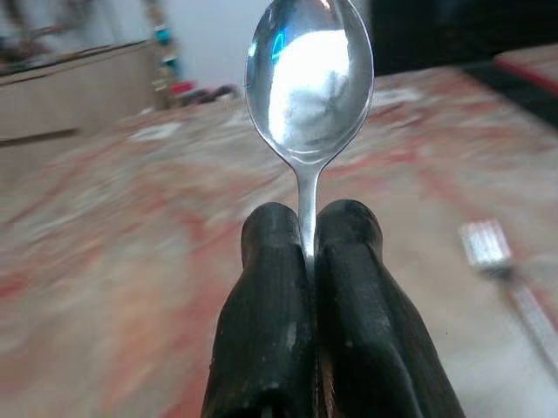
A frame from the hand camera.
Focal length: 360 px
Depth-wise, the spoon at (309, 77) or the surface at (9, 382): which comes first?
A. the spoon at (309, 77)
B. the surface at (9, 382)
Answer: A.
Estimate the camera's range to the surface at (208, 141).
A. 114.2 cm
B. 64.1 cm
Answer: B.
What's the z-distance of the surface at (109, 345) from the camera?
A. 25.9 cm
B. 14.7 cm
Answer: A.
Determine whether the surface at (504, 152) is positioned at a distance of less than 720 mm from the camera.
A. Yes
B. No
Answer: A.
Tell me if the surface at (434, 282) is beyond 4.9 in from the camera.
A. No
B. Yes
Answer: B.
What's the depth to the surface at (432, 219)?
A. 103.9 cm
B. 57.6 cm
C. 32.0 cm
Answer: C.
